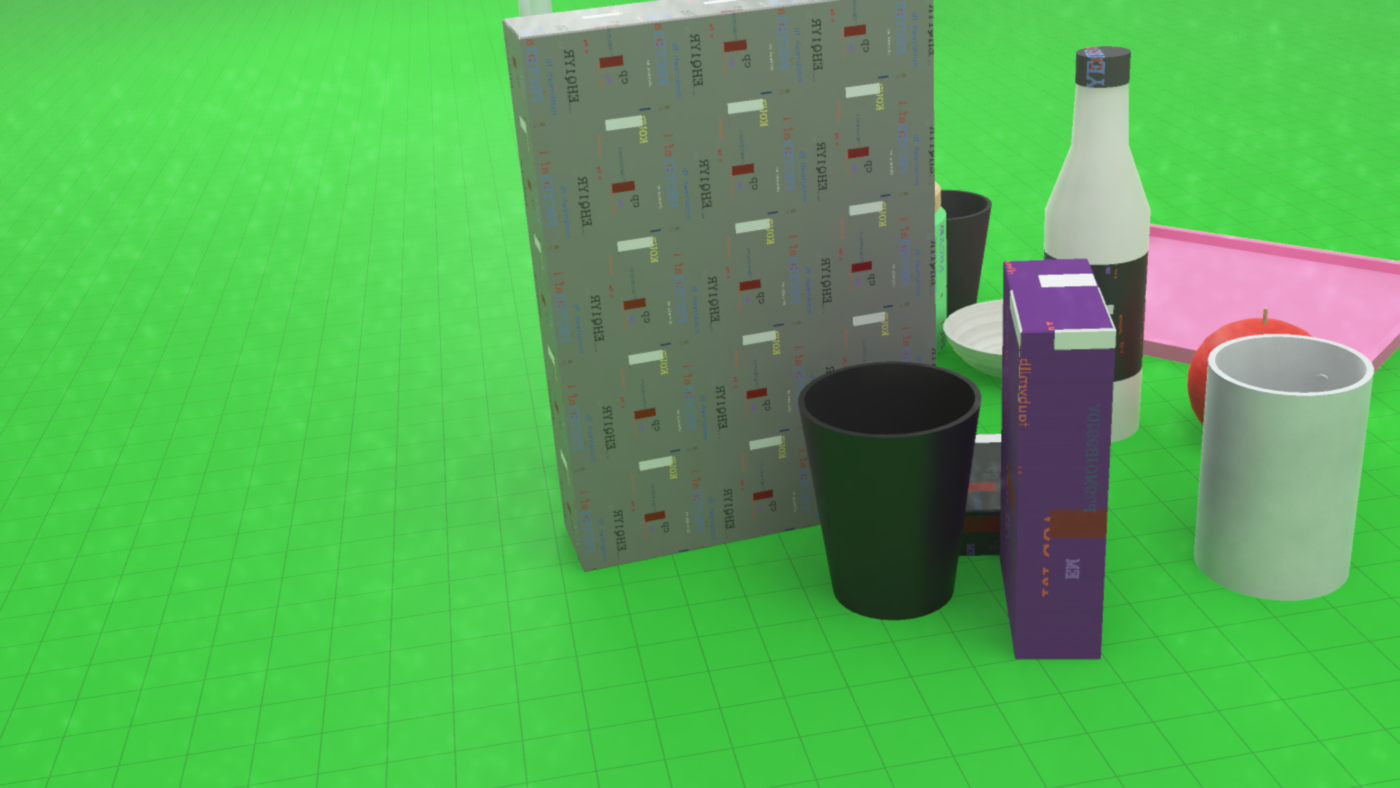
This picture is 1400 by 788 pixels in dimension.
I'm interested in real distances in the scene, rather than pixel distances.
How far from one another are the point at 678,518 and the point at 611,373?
0.096 meters

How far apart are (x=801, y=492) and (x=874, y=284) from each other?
0.407 feet

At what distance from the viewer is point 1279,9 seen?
205.9 cm

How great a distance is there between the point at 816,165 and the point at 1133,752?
320mm

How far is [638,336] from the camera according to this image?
766 millimetres

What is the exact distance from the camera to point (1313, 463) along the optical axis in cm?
70.6

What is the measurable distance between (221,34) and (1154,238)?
179.5 centimetres

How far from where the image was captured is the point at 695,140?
734mm

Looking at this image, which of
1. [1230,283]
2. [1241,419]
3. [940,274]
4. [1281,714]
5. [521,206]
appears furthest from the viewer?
[521,206]

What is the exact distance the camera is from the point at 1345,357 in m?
0.738

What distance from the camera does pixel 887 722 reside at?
67.2 cm

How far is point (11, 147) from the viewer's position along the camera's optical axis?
1.846 m

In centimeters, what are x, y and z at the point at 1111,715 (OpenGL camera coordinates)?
(18.3, -14.3, -66.5)

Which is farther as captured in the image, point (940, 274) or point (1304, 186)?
point (1304, 186)

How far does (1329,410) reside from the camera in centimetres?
69.5

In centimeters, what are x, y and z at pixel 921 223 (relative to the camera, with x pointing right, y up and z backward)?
(11.6, 9.0, -78.5)

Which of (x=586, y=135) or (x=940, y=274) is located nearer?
(x=586, y=135)

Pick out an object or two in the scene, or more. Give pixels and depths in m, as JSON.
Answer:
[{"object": "cup", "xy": [891, 481], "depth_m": 0.703}, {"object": "box", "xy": [1055, 456], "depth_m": 0.662}]
